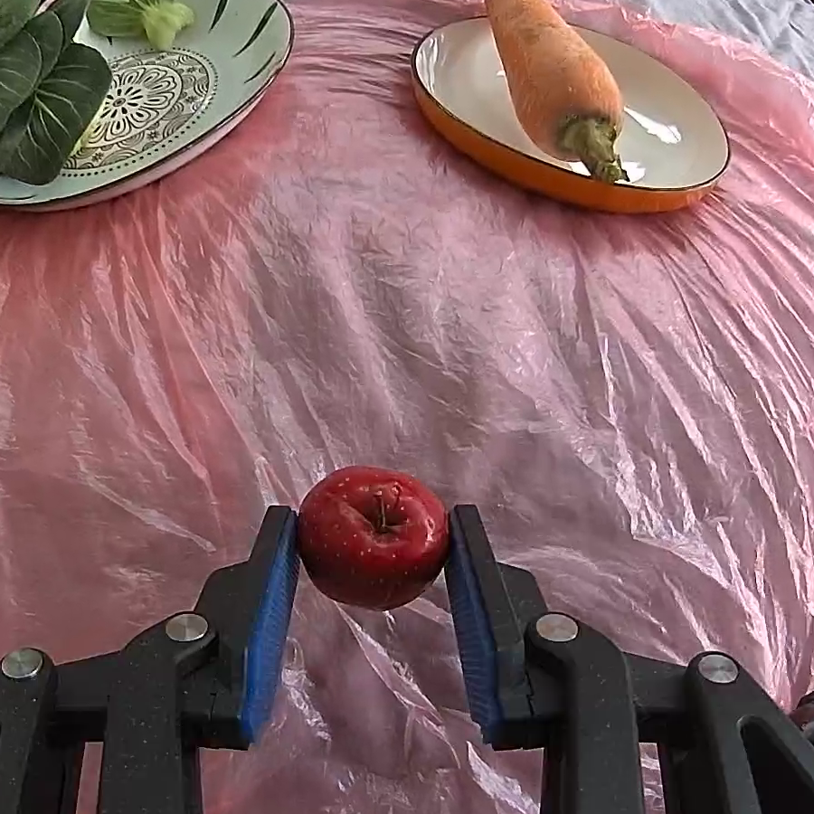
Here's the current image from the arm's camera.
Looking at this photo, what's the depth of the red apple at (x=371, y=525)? Maybe 10 cm.
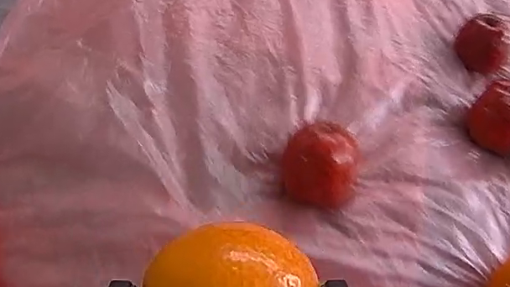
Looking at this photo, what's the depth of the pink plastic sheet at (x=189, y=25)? Maybe 24 cm.
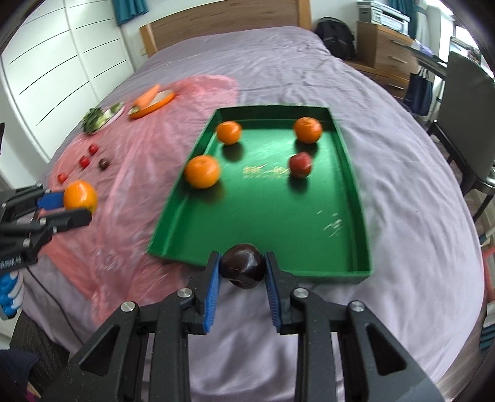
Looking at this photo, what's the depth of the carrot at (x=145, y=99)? Maybe 48 cm.
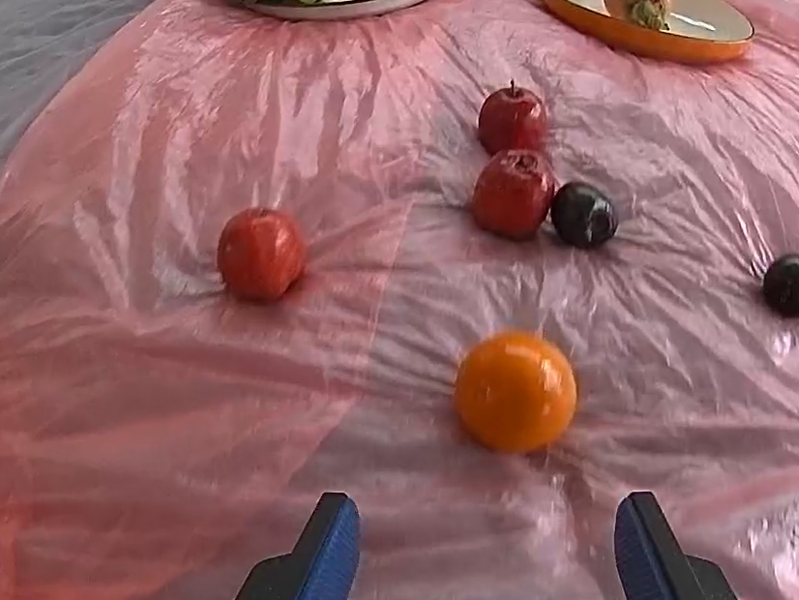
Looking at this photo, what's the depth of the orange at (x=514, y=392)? Maybe 17 cm.
